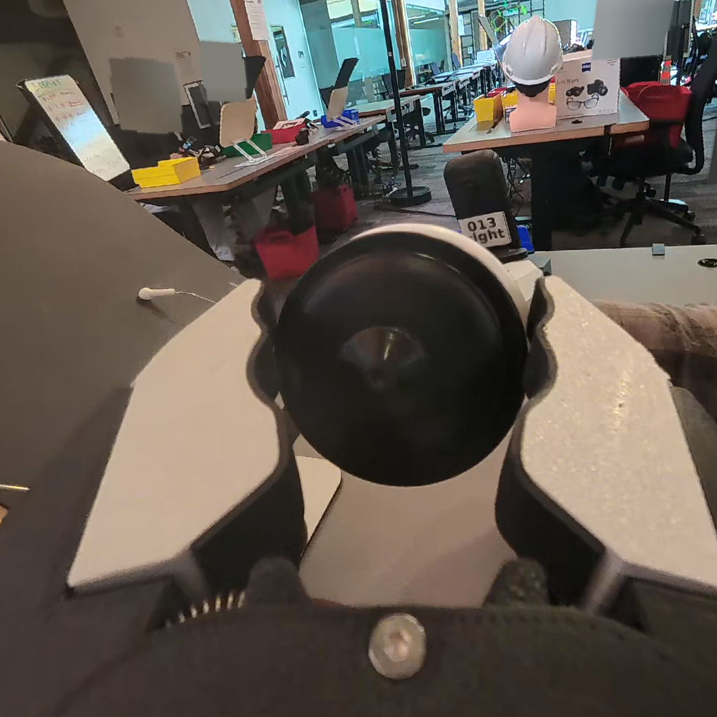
Between point (x=465, y=409) and point (x=249, y=437), the more distant from the lens is point (x=465, y=409).
Between point (x=594, y=364) and point (x=318, y=208), the more distant from the lens is point (x=318, y=208).
Between point (x=161, y=608) and point (x=313, y=425), the more distant from the lens is point (x=313, y=425).
The photo places point (x=486, y=364) at a depth of 114 mm.
Point (x=486, y=364) and point (x=249, y=437) are 60 mm apart.
